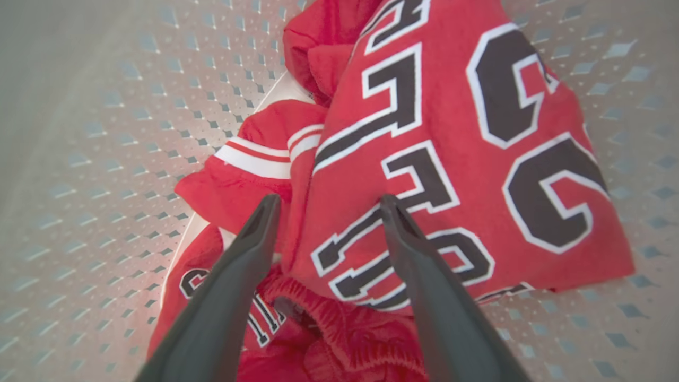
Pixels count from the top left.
depth from camera for the spot at pixel <86, 214>
a) 114 mm
b) 52 mm
a
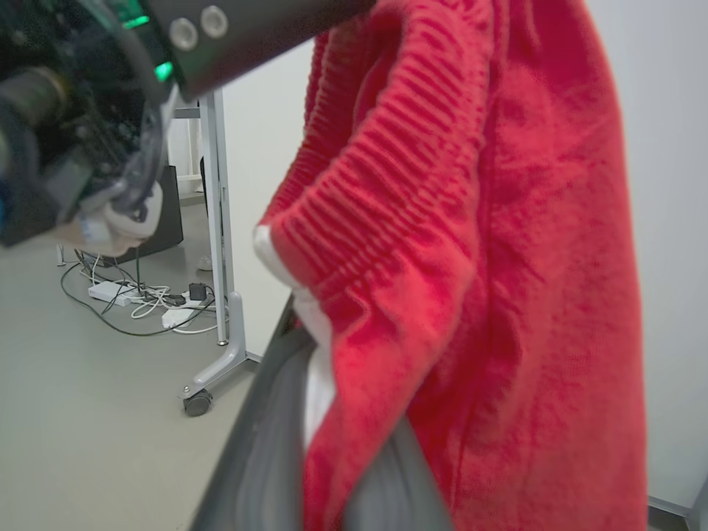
depth from camera for the spot at pixel <40, 400>
a) 1157 mm
b) 823 mm
b
